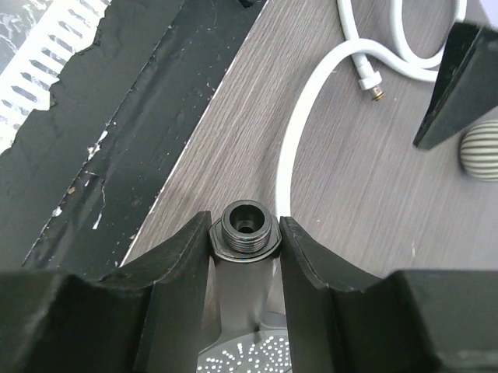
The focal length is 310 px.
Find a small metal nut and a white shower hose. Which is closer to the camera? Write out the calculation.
Small metal nut: pixel (243, 252), depth ≈ 12.6 cm
White shower hose: pixel (412, 66), depth ≈ 39.7 cm
Compare the depths: 12.6 < 39.7
Closer: small metal nut
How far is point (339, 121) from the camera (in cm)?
35.4
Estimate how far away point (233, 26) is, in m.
0.277
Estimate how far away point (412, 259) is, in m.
0.446
